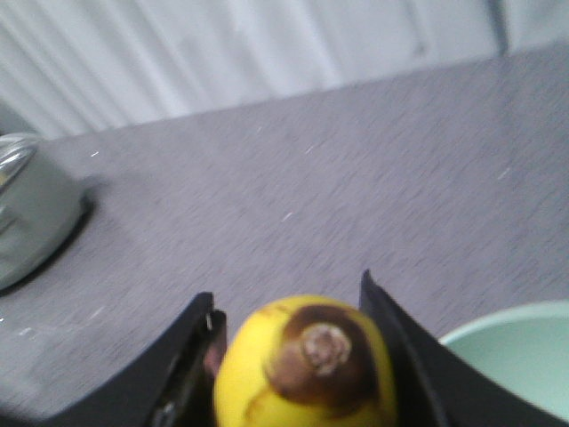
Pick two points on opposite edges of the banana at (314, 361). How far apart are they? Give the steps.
Physical span ~ 3.0 cm
Edges: (222, 361), (389, 361)
Span in the image = 389 - 222 = 167 px
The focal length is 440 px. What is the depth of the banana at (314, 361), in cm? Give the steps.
Distance from the camera = focal length * physical span / span in the image = 440 * 3.0 / 167 = 7.9 cm
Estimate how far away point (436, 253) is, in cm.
38.9
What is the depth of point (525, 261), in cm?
34.4
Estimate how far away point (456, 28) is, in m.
0.53
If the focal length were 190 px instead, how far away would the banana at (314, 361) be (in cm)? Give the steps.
Distance from the camera = focal length * physical span / span in the image = 190 * 3.0 / 167 = 3.4 cm
